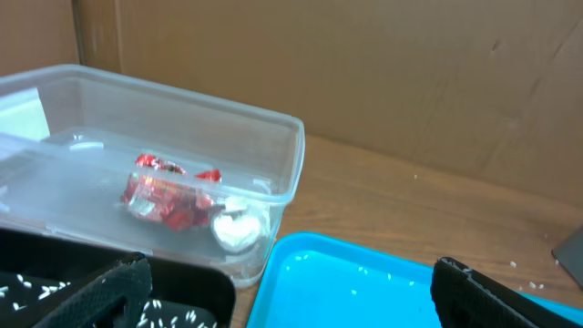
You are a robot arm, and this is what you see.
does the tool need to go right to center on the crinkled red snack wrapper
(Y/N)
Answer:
N
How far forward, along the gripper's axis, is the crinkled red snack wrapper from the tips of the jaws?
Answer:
~135 millimeters
